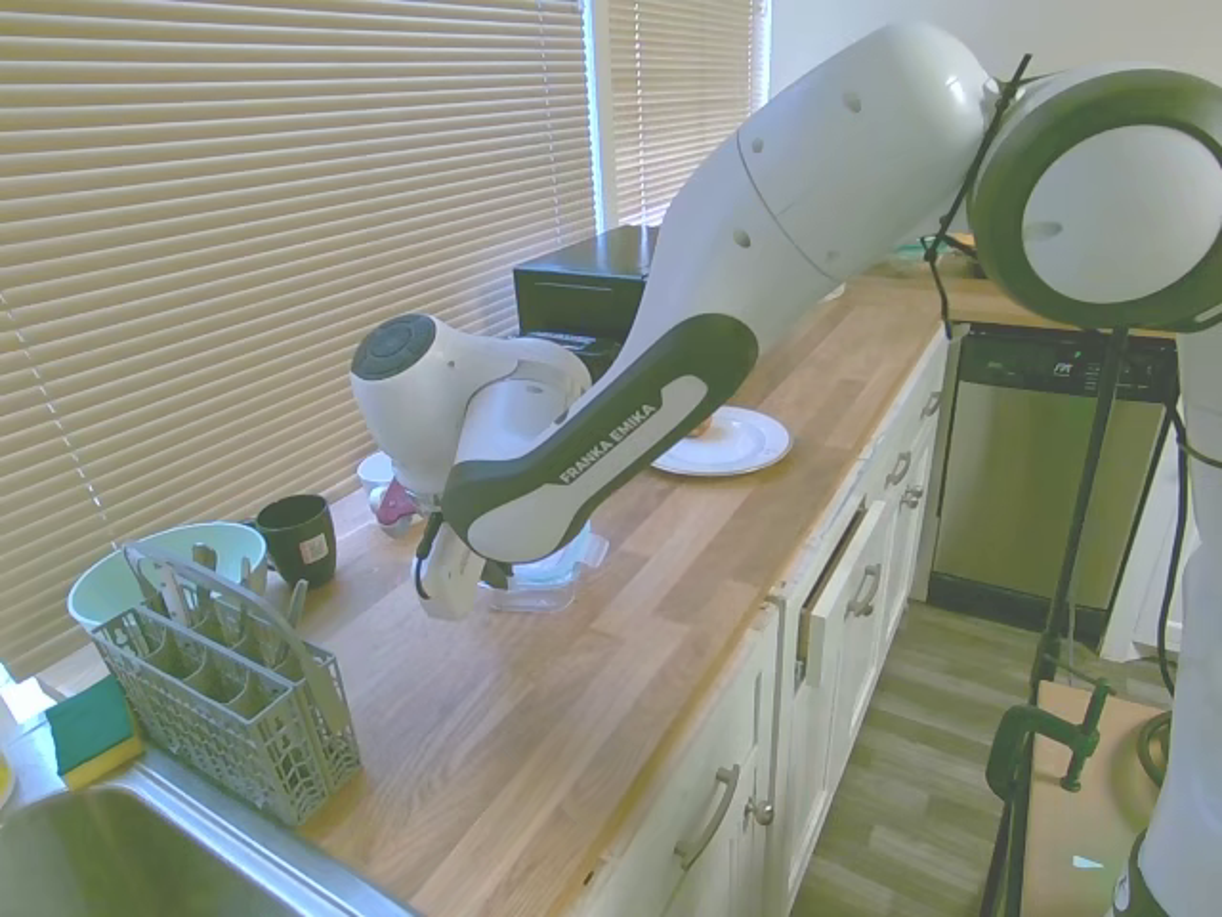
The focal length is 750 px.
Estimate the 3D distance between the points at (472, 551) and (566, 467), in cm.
24.3
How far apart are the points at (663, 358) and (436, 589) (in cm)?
32.7
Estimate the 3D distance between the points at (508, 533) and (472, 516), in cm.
2.7
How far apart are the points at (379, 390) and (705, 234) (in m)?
0.262
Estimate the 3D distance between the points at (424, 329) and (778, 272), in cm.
26.5
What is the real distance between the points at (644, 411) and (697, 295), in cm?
7.5
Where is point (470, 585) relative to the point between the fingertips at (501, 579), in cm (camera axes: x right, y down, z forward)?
-0.9, -1.6, -13.1
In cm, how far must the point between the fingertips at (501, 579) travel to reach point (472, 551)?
14.2
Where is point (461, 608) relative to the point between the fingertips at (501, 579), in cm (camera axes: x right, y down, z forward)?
-1.4, 0.2, -14.9
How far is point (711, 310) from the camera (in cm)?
42.5
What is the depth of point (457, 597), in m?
0.662
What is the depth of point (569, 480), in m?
0.487
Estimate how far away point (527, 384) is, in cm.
55.3
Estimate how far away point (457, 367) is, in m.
0.549
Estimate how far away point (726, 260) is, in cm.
42.0
